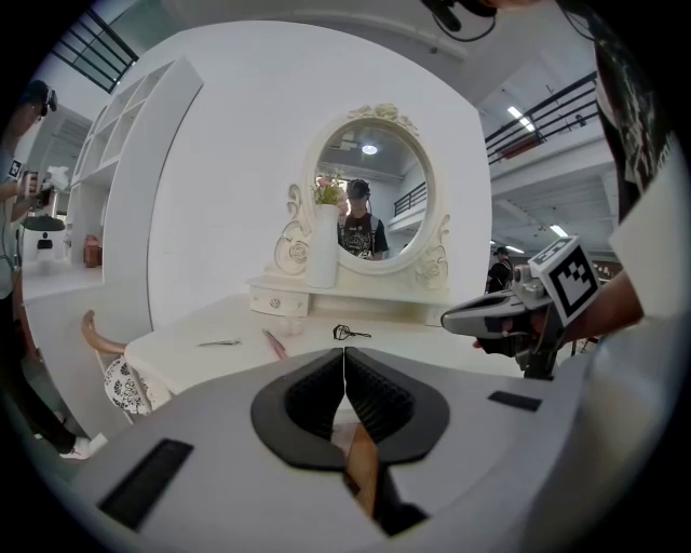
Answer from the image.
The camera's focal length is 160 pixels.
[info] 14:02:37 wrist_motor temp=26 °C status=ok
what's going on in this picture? a gripper camera looks over a white dressing table with an ornate mirror, a vase of flowers and a few small items, with people around it.
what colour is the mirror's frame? the mirror's frame is cream white.
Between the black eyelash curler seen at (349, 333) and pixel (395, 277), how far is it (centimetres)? About 30.3 cm.
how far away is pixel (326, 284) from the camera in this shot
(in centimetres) I'd say 45.5 cm.
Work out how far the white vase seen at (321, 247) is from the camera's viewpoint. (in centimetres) About 44.7 cm.
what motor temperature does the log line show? 26 °C
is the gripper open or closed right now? closed, tips together
